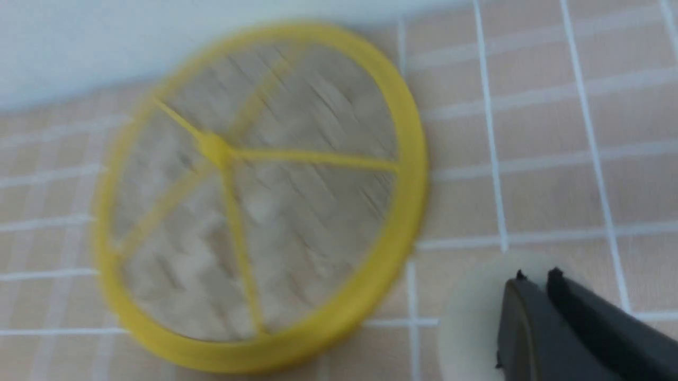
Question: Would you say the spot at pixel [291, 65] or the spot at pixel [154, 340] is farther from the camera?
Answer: The farther one is the spot at pixel [291, 65].

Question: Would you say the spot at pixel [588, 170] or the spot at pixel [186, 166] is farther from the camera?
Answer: The farther one is the spot at pixel [186, 166].

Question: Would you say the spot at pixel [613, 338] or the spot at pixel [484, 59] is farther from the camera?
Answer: The farther one is the spot at pixel [484, 59].

